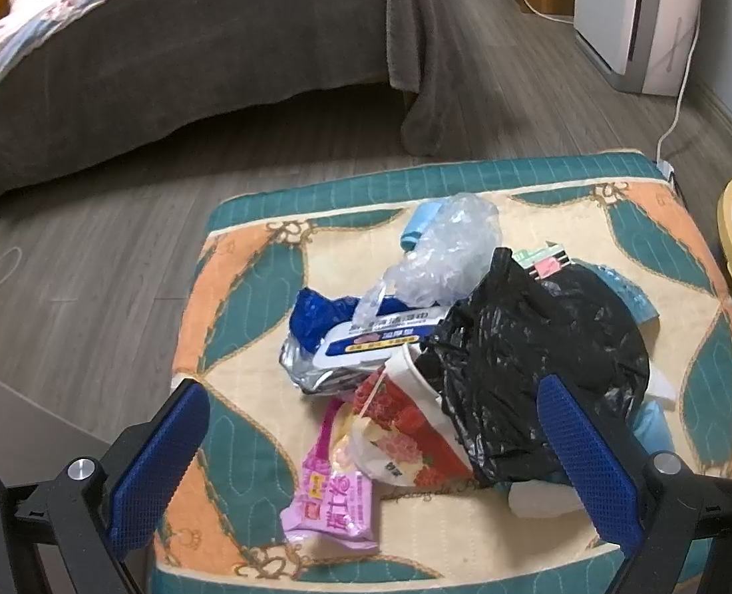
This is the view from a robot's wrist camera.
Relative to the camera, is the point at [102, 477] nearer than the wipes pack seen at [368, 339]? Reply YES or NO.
YES
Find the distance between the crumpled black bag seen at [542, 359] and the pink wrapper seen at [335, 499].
15.5 centimeters
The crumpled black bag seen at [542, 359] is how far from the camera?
20.6 centimeters
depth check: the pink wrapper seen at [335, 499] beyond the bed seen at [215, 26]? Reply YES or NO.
NO
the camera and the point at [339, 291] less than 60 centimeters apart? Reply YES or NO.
YES
